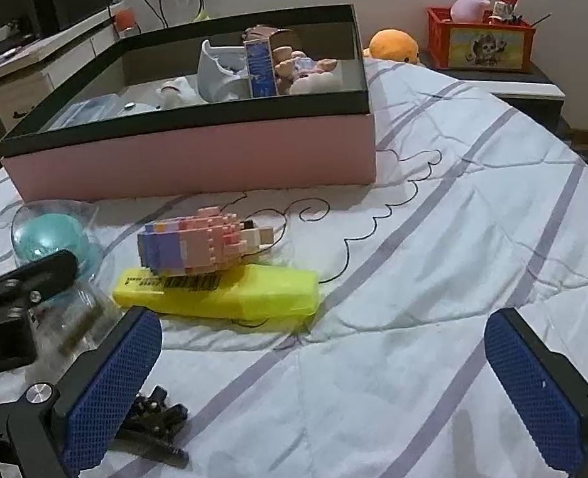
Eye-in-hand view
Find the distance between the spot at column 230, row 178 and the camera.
roughly 0.229 meters
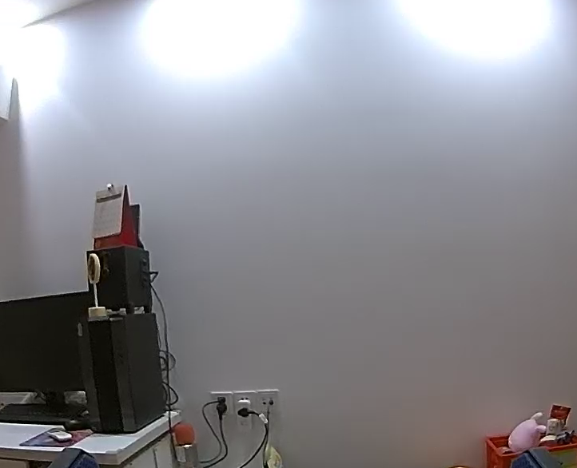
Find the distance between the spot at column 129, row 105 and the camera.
roughly 1.888 meters
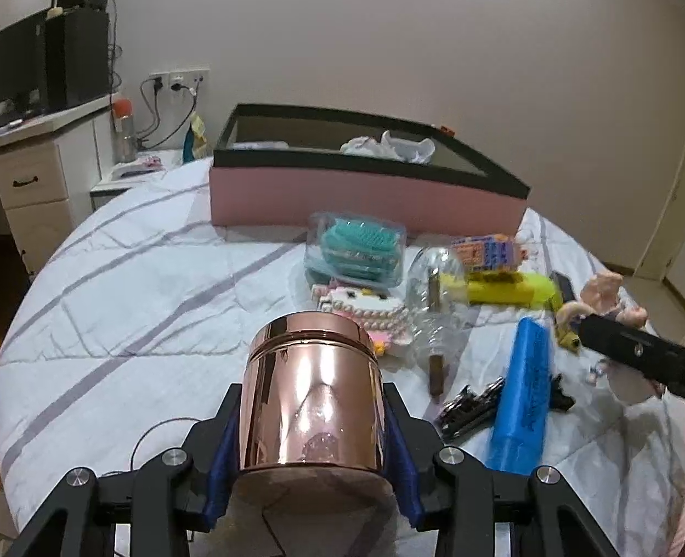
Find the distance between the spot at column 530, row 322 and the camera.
roughly 0.158 meters
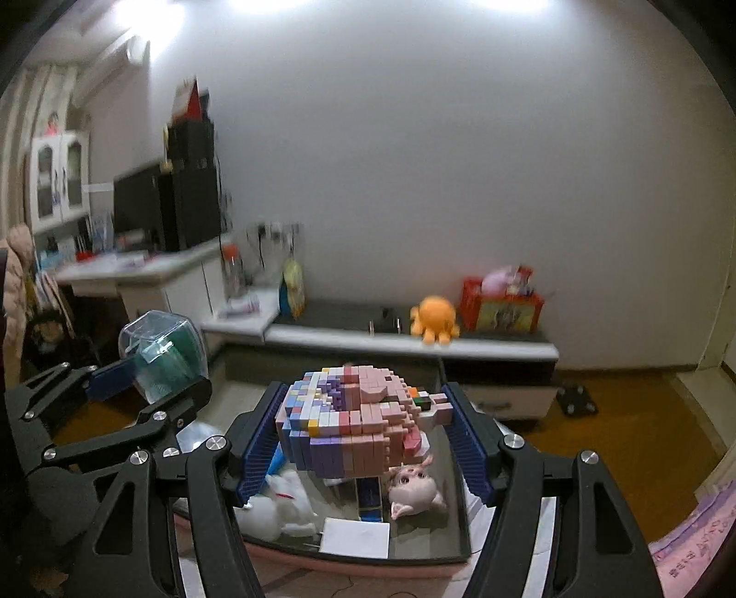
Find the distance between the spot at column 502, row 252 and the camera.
roughly 1.147 meters
